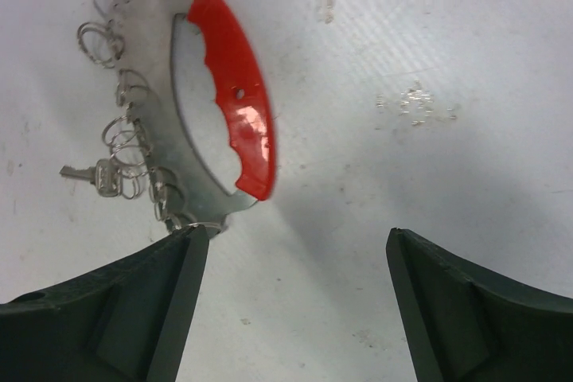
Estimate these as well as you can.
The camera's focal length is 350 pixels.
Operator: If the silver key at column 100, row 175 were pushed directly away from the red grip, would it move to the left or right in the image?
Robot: left
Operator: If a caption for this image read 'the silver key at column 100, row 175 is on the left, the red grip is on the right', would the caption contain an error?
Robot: no
